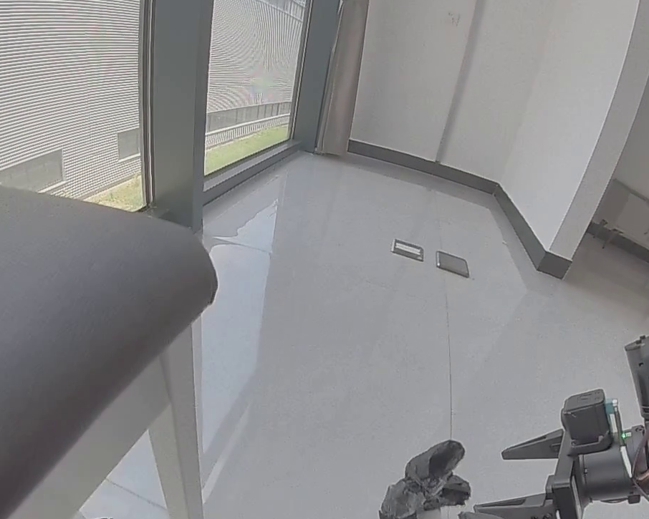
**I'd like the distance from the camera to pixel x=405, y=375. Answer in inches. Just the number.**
30.0

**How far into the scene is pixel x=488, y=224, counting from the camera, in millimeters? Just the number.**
1902

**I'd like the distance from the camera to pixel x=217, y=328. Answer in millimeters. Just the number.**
769

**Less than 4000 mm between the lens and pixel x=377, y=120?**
Yep

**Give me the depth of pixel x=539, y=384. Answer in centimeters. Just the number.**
83.5

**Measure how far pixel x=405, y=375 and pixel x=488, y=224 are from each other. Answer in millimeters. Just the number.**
1398

